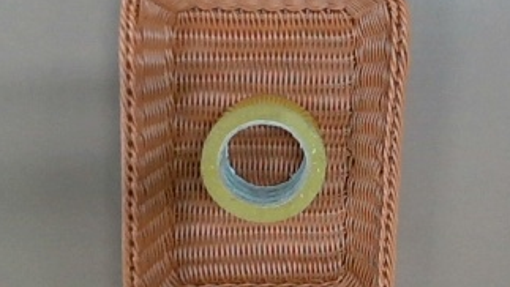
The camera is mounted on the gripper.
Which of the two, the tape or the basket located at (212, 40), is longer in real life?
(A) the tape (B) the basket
B
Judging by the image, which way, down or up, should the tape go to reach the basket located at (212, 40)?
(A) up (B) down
A
